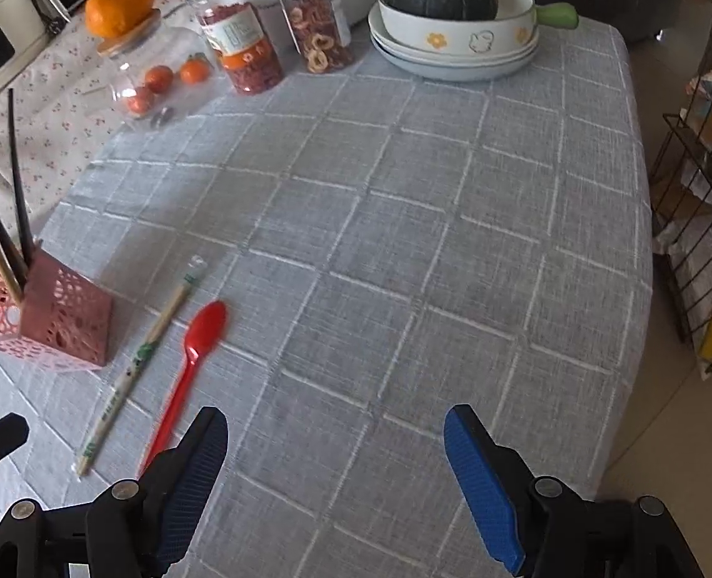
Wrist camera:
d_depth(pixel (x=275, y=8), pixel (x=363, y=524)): 13.0cm
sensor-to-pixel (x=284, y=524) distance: 19.8cm
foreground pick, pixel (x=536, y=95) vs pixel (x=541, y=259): pixel (x=541, y=259)
